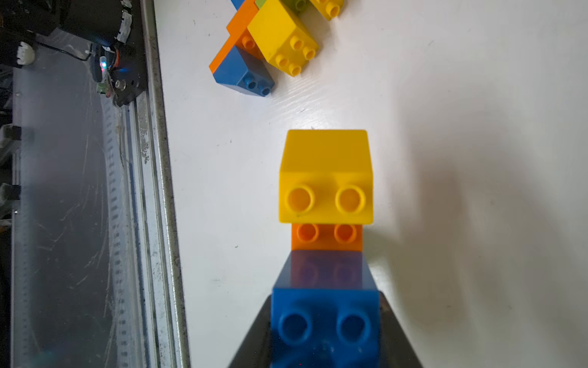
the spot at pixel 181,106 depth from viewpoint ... 27.9 centimetres
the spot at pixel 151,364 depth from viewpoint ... 30.3 centimetres
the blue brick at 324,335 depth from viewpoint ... 7.4 centimetres
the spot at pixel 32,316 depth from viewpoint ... 50.7 centimetres
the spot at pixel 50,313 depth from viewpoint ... 46.3 centimetres
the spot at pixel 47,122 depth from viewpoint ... 49.6 centimetres
